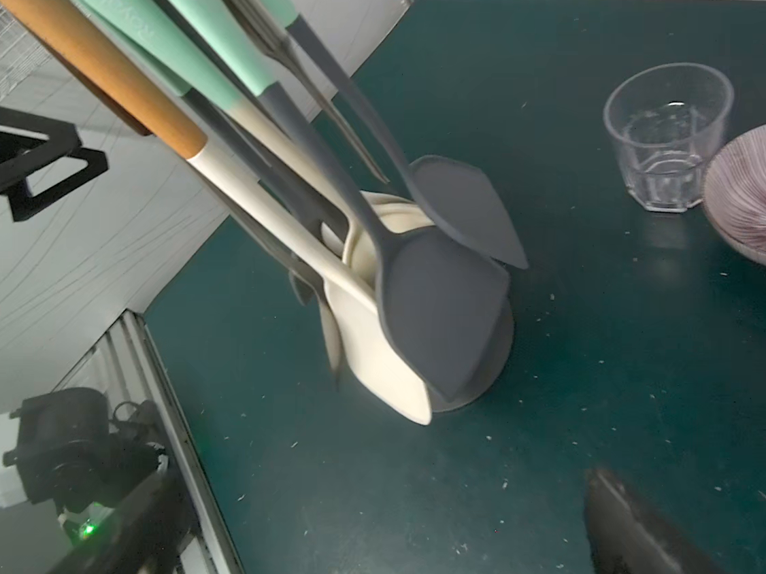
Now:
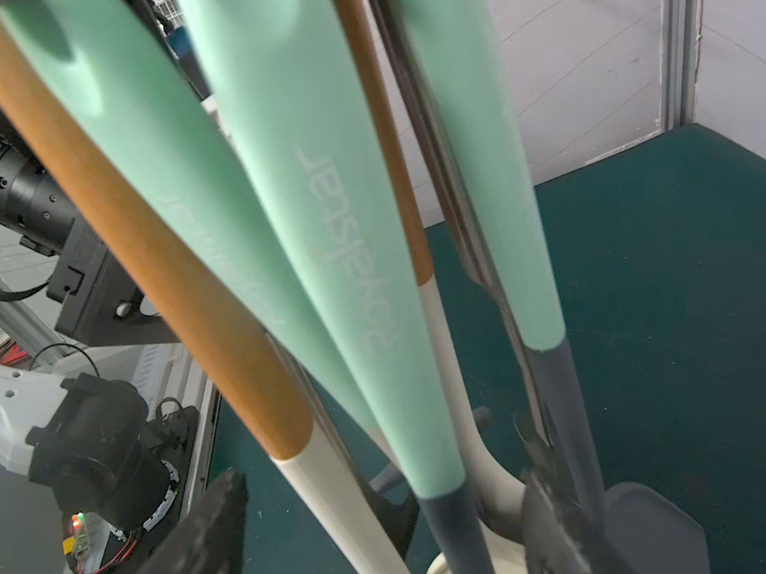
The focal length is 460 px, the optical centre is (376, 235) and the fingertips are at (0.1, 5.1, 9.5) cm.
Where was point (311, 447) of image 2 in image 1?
[208, 147]
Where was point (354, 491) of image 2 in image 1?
[253, 175]
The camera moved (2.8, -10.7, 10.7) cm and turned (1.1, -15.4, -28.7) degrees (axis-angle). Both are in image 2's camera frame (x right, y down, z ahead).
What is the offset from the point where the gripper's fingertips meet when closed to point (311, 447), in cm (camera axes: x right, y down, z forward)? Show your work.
Match in image 1: (208, 147)
Lens distortion: small
With the camera's turn undone = (208, 147) rotated by (-1.1, 15.4, 28.7) degrees = (391, 123)
Shift in y = 123 - 447 = -324 px
Pixels from centre = 123 - 235 = -112 px
Depth = (focal length * move down - pixels from centre * move ahead) / shift = (460 * (-10.7) - (-112) * 10.7) / (-324) = (-4922 - (-1198.4)) / (-324) = -3723.6 / (-324) = 11.5 cm
Right of the camera ~ -1.6 cm
Down from the camera ~ 4.9 cm
From the fingertips = (right, down, depth) - fingertips = (-1.6, 4.9, 11.5) - (0.1, 5.1, 9.5) = (-1.7, -0.2, 2.0) cm
Between the fingers? no
